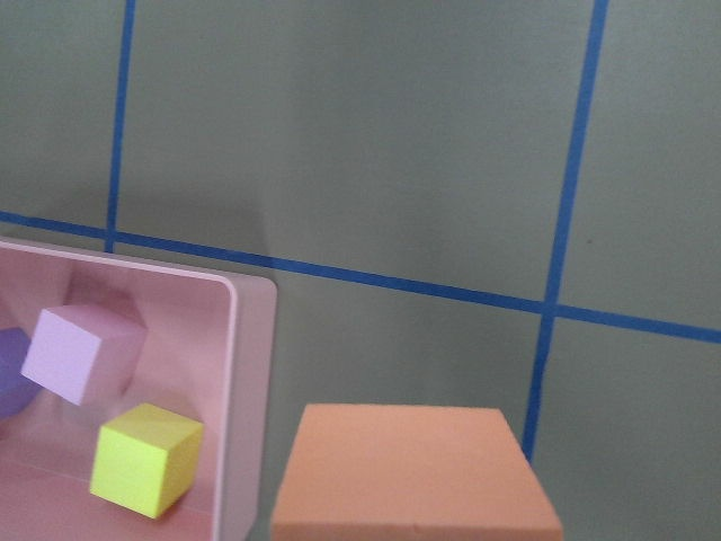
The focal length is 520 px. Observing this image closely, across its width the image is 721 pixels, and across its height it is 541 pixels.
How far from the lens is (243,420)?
38.9 centimetres

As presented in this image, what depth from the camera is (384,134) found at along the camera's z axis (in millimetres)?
414

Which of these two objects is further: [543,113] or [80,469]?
[80,469]

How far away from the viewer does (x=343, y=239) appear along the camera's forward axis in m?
0.428

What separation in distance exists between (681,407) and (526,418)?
0.108 meters

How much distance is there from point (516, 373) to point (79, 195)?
0.421 meters

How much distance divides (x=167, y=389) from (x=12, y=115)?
0.304 metres

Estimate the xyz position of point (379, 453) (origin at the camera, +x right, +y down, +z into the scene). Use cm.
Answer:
(0.4, 4.4, 12.3)

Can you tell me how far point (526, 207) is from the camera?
1.287 feet

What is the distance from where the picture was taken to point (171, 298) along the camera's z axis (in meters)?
0.467

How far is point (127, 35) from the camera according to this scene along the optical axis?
1.519 ft

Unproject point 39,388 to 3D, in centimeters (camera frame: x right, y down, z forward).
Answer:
(-29.9, 11.2, 48.3)

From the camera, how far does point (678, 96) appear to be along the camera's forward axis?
362mm

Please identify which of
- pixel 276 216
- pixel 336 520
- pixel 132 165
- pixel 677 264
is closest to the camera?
pixel 336 520

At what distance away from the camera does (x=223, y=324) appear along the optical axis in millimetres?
457

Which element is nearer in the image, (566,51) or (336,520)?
(336,520)

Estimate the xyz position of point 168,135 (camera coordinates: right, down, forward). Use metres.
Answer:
(-0.170, -0.118, 0.460)

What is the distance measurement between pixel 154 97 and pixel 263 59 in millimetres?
107

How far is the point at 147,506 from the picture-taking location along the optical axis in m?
0.416

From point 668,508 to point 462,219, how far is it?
26.4cm

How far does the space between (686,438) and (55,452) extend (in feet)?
1.795

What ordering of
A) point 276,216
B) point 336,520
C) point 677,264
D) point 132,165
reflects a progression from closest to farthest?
point 336,520 < point 677,264 < point 276,216 < point 132,165
